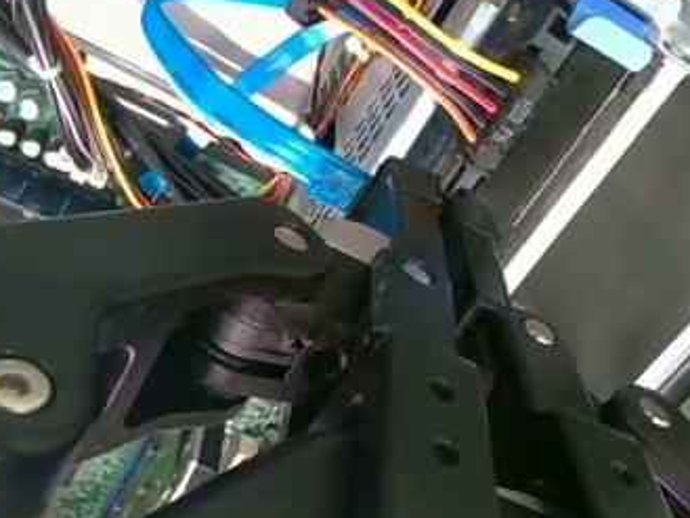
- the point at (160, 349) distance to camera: 109 millimetres
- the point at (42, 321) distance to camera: 81 millimetres
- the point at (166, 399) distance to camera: 109 millimetres
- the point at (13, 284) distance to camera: 83 millimetres
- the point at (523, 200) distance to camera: 186 millimetres
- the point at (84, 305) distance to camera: 86 millimetres
